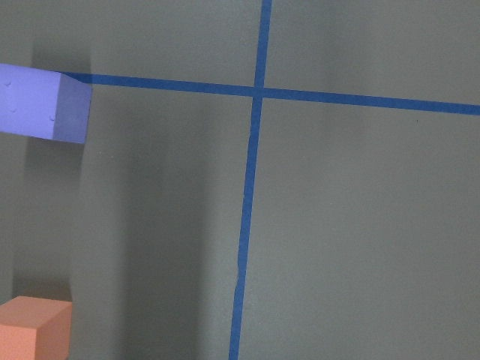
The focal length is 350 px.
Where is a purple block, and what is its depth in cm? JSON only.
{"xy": [43, 104], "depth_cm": 30.7}
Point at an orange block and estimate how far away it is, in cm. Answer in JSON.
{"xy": [35, 324], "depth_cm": 32.1}
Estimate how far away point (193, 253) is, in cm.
36.7
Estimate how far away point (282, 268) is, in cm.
36.5
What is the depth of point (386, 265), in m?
0.362
